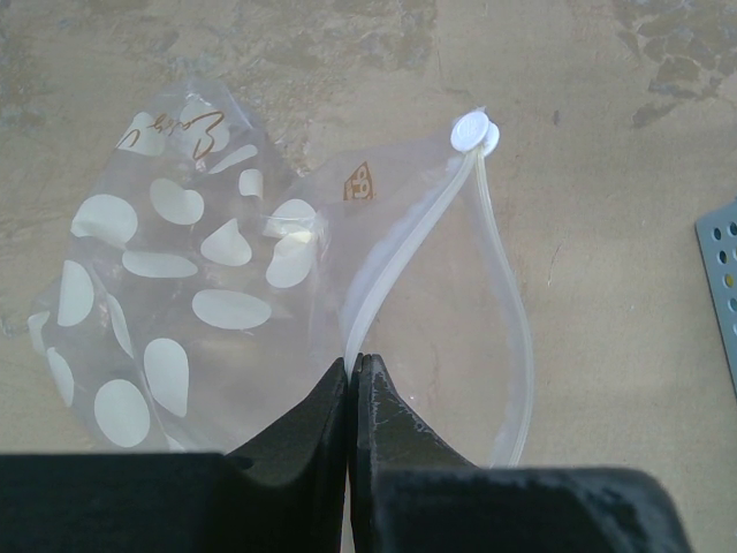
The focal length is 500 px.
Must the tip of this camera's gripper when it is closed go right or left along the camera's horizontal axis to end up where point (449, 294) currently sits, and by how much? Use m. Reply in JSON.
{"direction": "right", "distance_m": 0.056}

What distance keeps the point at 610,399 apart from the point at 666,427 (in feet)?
0.130

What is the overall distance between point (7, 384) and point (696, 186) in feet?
1.560

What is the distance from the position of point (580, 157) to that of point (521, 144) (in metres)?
0.042

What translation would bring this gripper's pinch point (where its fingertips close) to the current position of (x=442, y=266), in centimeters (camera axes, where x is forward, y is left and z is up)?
(17.7, -5.2, 3.2)

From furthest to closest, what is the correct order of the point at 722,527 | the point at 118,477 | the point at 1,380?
the point at 1,380 → the point at 722,527 → the point at 118,477

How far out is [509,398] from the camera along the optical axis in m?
0.313

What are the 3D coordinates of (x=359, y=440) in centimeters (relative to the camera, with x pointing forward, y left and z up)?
(8.4, 0.1, -2.8)

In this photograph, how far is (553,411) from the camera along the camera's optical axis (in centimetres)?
31.1

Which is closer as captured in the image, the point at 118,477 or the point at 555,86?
the point at 118,477

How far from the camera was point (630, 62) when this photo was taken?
0.337 m

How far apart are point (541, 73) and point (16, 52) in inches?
14.51

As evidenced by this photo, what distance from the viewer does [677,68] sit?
0.335 metres

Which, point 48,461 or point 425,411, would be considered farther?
point 425,411

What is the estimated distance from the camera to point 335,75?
13.54 inches

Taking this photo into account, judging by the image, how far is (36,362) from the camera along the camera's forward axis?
0.327 meters

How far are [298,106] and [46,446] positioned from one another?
0.908 ft

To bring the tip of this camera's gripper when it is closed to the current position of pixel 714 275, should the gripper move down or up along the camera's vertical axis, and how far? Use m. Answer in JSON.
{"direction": "up", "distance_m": 0.026}

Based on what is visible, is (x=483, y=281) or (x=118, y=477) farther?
(x=483, y=281)

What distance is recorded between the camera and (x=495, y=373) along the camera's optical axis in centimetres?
31.5

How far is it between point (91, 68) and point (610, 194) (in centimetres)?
36.9

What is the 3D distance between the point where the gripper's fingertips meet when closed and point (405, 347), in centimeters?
17.5

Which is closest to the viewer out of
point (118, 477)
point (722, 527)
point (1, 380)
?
point (118, 477)

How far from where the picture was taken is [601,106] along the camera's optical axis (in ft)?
1.096

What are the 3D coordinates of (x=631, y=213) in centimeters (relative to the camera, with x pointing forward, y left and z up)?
(32.4, -17.7, 4.2)

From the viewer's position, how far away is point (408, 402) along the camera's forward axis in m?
0.316

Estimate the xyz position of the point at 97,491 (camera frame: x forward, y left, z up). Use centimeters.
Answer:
(3.2, 1.7, -1.4)
